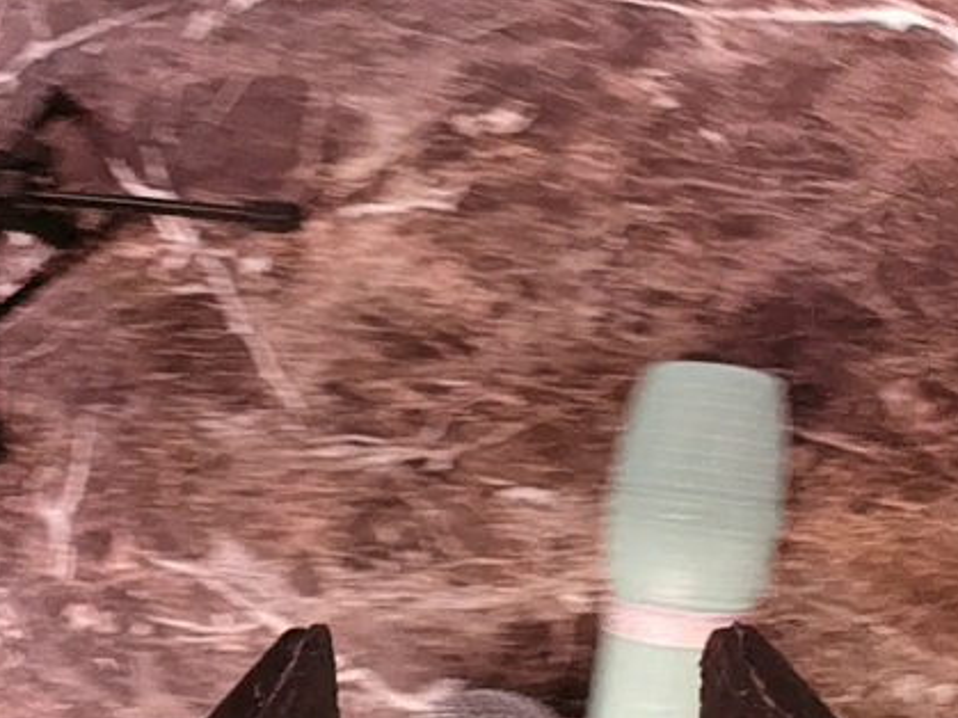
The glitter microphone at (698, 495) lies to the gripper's right.
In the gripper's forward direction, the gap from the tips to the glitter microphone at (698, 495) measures 0.077 m.
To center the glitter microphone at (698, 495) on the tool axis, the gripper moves 0.043 m right and 0.039 m down.
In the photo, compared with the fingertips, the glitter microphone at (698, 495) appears higher.
